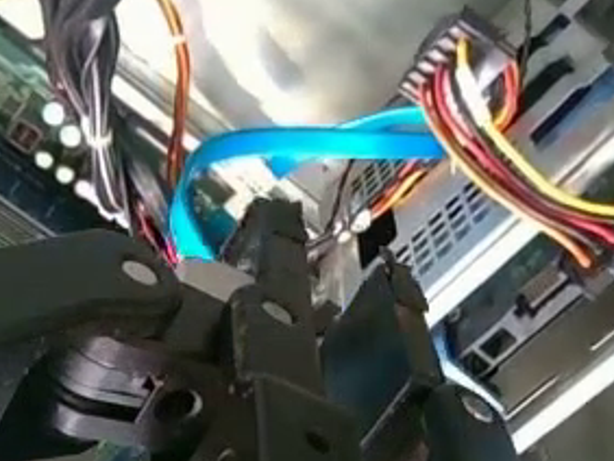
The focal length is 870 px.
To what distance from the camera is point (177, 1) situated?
1.044ft

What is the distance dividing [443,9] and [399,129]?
0.341 ft

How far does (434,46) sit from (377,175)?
0.288ft

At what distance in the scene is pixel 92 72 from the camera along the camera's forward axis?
0.796 ft

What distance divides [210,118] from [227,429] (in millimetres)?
251

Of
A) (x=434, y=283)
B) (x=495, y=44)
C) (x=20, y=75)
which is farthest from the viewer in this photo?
(x=20, y=75)

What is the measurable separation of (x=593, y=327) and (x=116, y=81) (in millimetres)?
201

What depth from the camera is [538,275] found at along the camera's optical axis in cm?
19.9

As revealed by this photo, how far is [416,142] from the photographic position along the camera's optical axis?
231mm

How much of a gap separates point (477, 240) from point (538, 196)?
0.089ft

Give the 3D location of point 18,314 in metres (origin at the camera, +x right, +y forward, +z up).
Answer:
(-0.031, 0.090, -0.009)

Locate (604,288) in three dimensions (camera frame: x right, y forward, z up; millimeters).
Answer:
(66, 195, -13)

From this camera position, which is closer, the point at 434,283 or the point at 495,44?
the point at 495,44

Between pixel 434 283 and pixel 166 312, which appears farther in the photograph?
pixel 434 283

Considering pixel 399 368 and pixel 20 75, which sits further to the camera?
pixel 20 75

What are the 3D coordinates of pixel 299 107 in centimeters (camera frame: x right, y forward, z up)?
(-0.3, 33.5, 4.6)

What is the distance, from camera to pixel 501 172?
186mm

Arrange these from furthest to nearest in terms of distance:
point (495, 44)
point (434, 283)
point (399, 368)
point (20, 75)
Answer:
point (20, 75)
point (434, 283)
point (495, 44)
point (399, 368)

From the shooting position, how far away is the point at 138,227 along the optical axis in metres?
0.280

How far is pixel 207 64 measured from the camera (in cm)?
32.9

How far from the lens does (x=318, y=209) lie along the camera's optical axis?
13.33 inches

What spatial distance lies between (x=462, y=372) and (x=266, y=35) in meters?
0.170

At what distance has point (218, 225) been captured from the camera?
0.285m
